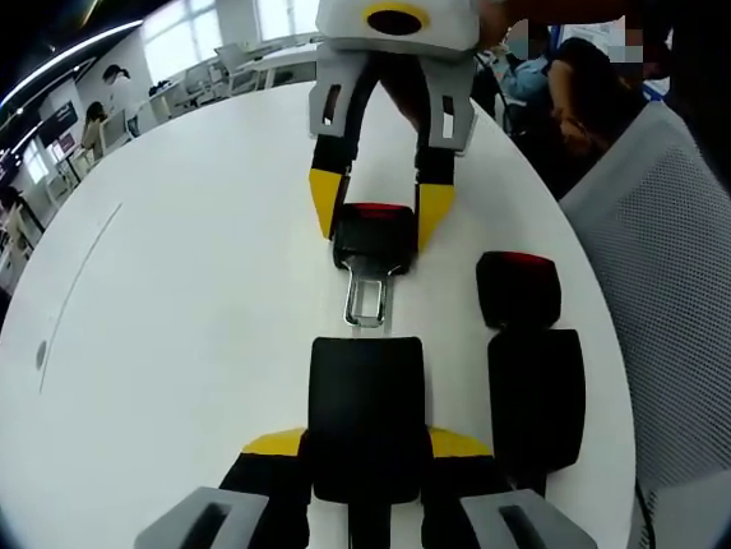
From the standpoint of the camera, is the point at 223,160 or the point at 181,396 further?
the point at 223,160

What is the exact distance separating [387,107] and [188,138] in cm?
33.5

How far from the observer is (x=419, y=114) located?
162mm

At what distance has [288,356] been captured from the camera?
0.473ft

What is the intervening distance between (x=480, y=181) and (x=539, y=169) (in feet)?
2.00

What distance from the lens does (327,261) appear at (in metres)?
0.18

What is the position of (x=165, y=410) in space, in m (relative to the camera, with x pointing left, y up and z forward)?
(0.127, -0.082, 0.120)

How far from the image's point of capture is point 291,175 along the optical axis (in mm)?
245

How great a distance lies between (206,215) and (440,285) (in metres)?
0.21

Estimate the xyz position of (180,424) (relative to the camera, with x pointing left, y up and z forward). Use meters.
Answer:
(0.112, -0.087, 0.116)

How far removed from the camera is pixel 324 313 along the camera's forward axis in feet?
0.53

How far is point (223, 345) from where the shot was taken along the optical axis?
147 mm

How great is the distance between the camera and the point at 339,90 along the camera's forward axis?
147 millimetres

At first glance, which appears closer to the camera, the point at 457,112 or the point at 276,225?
the point at 457,112

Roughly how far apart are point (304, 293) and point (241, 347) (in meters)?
0.05

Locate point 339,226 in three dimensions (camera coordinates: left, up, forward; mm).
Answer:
(17, 32, 177)

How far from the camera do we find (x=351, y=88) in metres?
0.14

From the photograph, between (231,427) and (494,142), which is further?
(494,142)

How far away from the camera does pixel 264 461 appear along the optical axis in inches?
2.73

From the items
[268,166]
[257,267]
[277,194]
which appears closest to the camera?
[257,267]

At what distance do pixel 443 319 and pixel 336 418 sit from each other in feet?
0.29

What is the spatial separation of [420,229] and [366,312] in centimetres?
6.4

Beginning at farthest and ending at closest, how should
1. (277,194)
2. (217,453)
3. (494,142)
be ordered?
1. (494,142)
2. (277,194)
3. (217,453)
